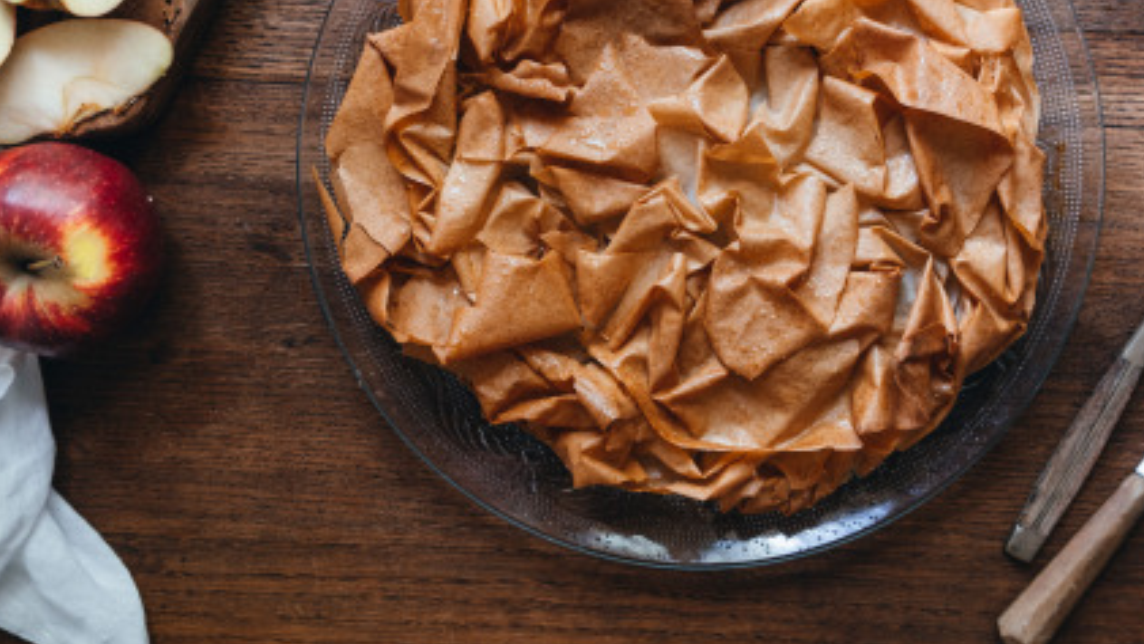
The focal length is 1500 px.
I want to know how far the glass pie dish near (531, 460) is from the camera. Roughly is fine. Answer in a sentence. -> The z-distance from the camera to the glass pie dish near (531, 460) is 56 cm.
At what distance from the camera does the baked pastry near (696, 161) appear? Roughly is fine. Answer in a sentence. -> The distance from the camera to the baked pastry near (696, 161) is 53 cm.
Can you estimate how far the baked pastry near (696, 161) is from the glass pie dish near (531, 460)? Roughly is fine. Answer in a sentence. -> The segment joining the glass pie dish near (531, 460) and the baked pastry near (696, 161) has a length of 13 cm.
